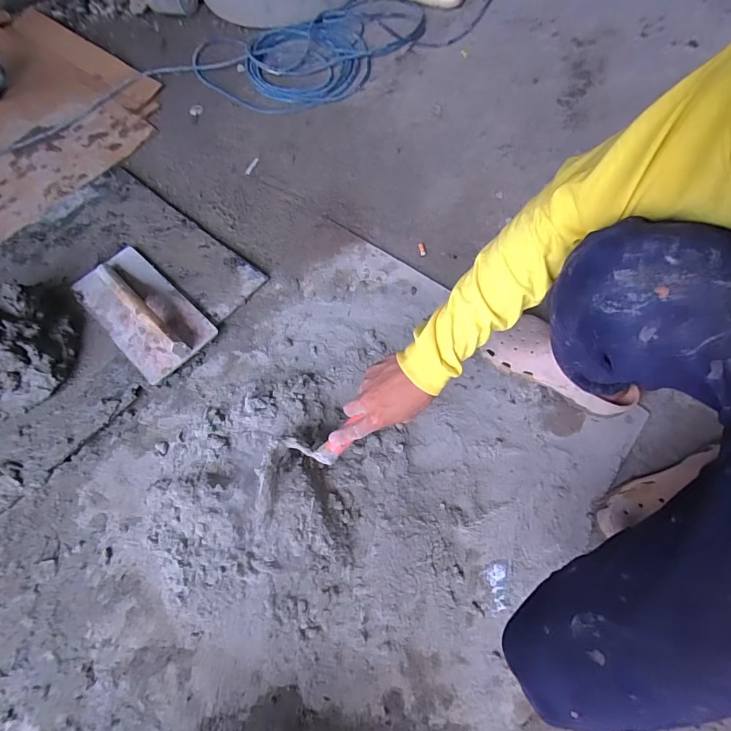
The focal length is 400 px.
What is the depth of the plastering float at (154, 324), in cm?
76.8
